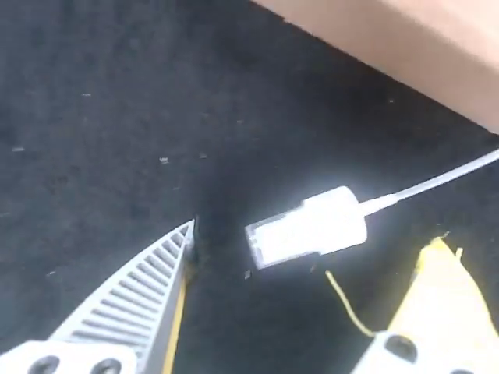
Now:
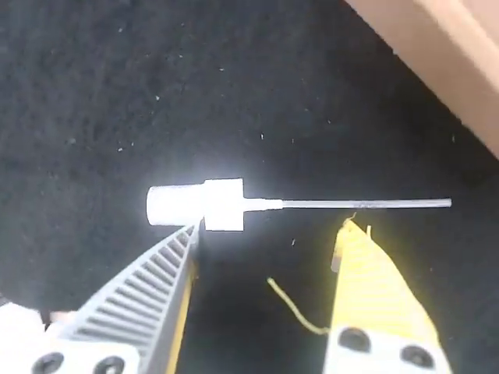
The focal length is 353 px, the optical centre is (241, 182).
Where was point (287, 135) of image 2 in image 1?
[194, 153]
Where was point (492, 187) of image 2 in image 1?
[458, 152]
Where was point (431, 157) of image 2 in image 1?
[374, 135]
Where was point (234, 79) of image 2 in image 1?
[106, 100]
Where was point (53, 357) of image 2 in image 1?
on the gripper
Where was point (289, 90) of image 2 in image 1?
[178, 98]
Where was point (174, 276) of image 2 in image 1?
on the gripper
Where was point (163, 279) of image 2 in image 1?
on the gripper
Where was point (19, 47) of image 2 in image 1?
out of view
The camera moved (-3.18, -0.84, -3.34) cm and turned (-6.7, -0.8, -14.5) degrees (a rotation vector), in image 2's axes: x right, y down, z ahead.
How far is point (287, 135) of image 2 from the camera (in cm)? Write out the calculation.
Same point in image 1: (194, 153)
Lens distortion: small
Corrected for the turn = (194, 153) rotated by (6.7, 0.8, 14.5) degrees = (212, 101)
Shift in x = 212 - 287 = -75 px
Pixels from centre = 212 - 241 = -29 px
Depth = (focal length · move right - pixels from centre · move ahead) / shift = (353 · (-3.18) - (-29) · (-3.34)) / (-75) = (-1122.54 - 96.86) / (-75) = -1219.4 / (-75) = 16.3 cm
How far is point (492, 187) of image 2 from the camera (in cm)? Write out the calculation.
Same point in image 1: (458, 152)
Lens distortion: small
Corrected for the turn = (458, 152) rotated by (6.7, 0.8, 14.5) degrees = (472, 167)
Shift in x = 472 - 492 = -20 px
Pixels from centre = 472 - 241 = 231 px
Depth = (focal length · move right - pixels from centre · move ahead) / shift = (353 · (-3.18) - 231 · (-3.34)) / (-20) = (-1122.54 - (-771.54)) / (-20) = -351 / (-20) = 17.6 cm
